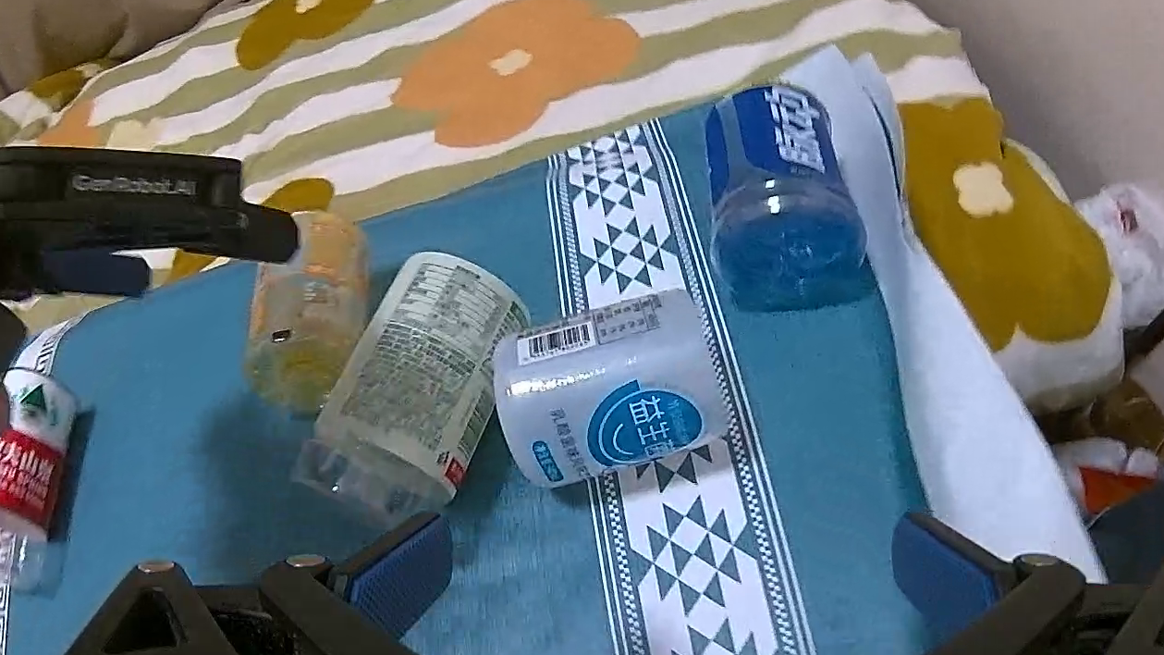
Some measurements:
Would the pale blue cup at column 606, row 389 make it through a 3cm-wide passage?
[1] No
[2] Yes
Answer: [1]
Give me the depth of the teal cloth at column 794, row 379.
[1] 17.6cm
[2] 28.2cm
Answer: [2]
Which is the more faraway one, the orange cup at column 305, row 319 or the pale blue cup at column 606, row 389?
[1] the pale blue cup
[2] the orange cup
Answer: [2]
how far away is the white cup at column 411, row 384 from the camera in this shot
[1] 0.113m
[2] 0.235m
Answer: [2]
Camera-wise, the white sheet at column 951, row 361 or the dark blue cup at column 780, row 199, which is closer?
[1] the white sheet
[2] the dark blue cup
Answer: [1]
